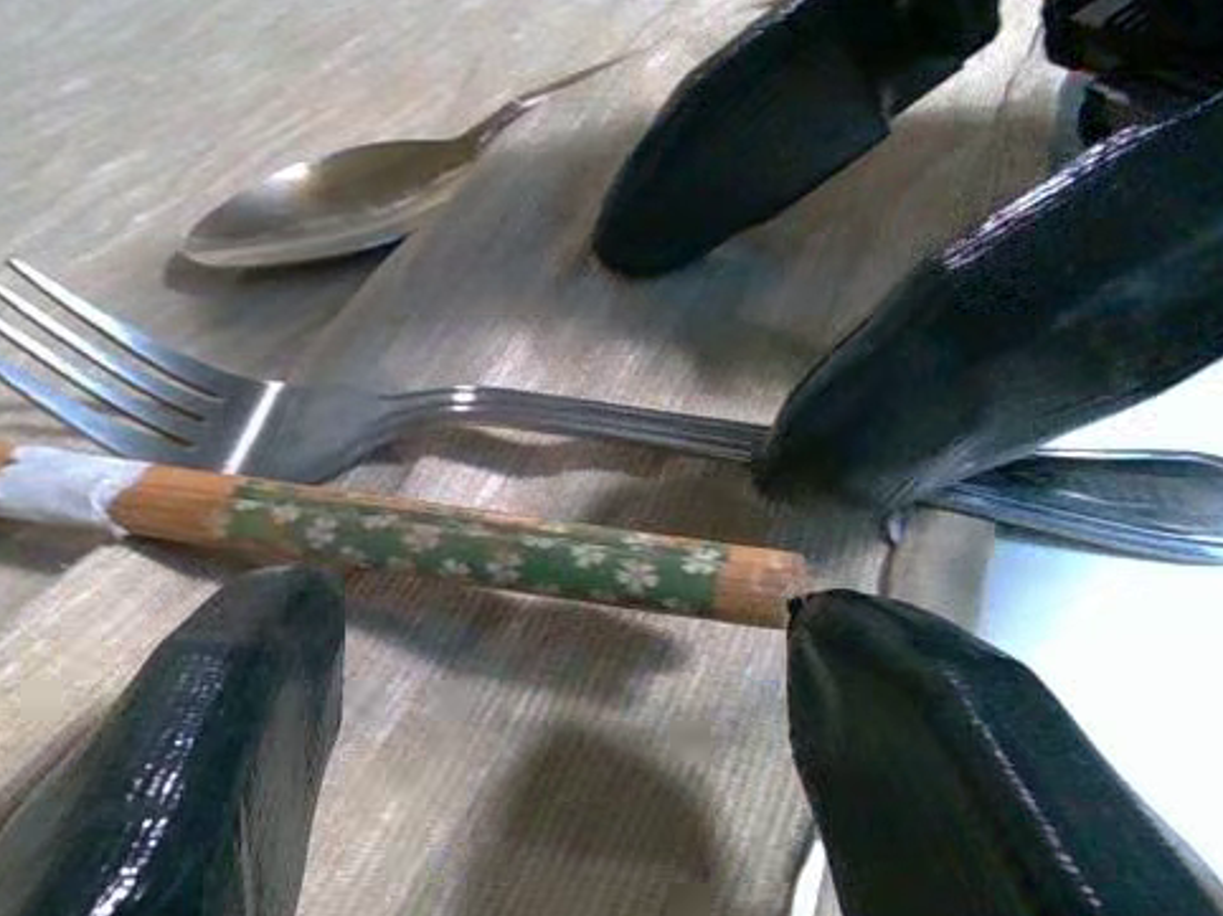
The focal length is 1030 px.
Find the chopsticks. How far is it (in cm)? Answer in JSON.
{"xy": [417, 531], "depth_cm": 12.5}
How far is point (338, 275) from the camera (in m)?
0.208
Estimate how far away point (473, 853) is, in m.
0.117
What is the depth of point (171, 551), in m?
0.141
